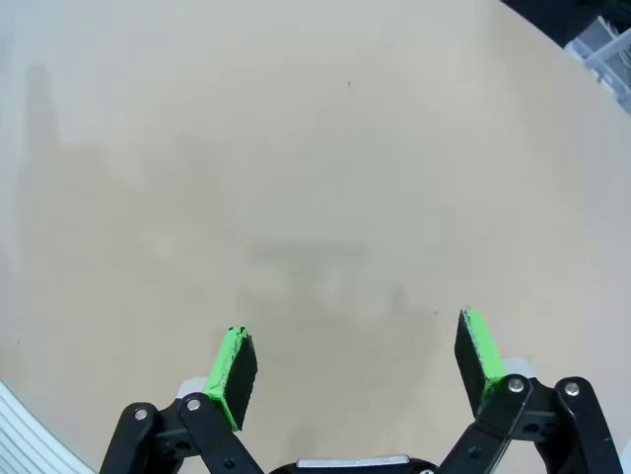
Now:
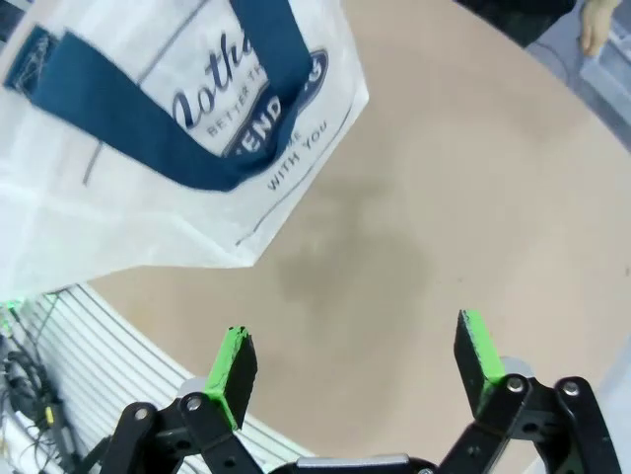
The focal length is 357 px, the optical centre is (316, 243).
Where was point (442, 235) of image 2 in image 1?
[443, 233]
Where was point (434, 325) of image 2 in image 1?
[440, 371]
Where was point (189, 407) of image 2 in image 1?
on the gripper
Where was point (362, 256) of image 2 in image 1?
[323, 269]
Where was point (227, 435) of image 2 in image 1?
on the gripper
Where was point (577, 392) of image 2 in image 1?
on the gripper
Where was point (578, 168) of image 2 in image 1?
[597, 146]
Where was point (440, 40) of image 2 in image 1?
out of view
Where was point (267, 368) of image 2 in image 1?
hidden
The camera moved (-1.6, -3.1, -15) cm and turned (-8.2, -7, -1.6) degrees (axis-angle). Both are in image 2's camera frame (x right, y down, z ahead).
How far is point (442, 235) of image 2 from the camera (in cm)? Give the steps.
In image 1: (443, 233)
Lens distortion: small
With the camera's turn undone = (443, 233) rotated by (8.2, 7, 1.6) degrees = (498, 184)
Shift in x = 498 − 442 = 56 px
Pixels from centre = 498 − 316 = 182 px
Depth = (focal length × move right − pixels from centre × move ahead) ÷ shift = (357 × (-1.6) − 182 × (-15)) ÷ 56 = (-571.2 − (-2730)) ÷ 56 = 2158.8 ÷ 56 = 38.6 cm
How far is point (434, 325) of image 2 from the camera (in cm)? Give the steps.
In image 1: (440, 371)
Lens distortion: too large to triangulate
Depth ≈ 40.2 cm
